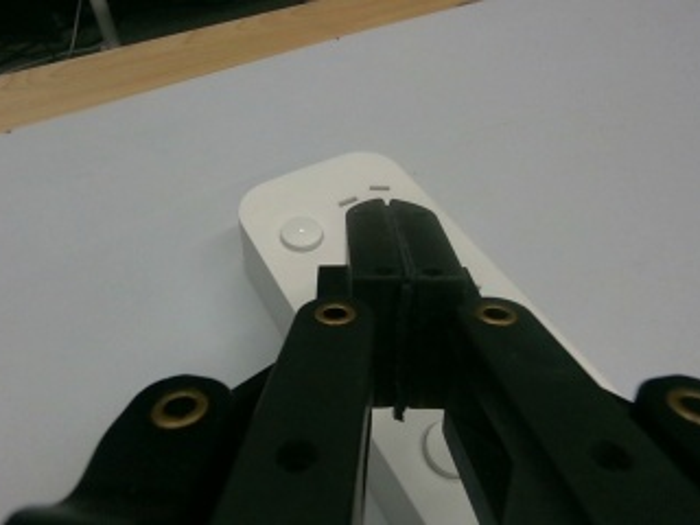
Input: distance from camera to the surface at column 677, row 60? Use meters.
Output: 0.319
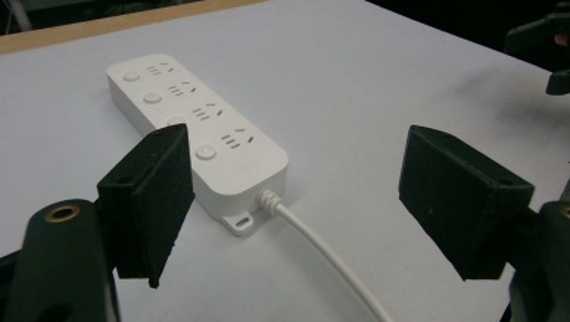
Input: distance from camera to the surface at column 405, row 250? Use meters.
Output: 0.234
